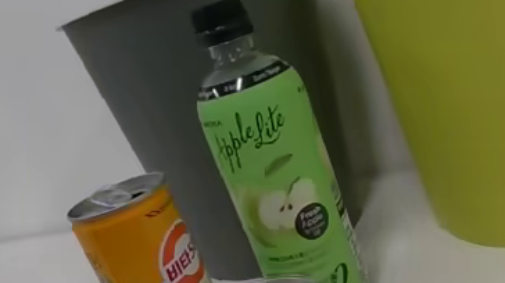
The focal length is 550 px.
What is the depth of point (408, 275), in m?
0.38
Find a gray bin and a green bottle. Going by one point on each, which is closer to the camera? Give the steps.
Gray bin: at (149, 63), depth ≈ 35.7 cm
Green bottle: at (260, 126), depth ≈ 28.9 cm
Compare the depths: 28.9 < 35.7
Answer: green bottle
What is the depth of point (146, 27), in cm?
34.4
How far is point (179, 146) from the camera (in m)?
0.39
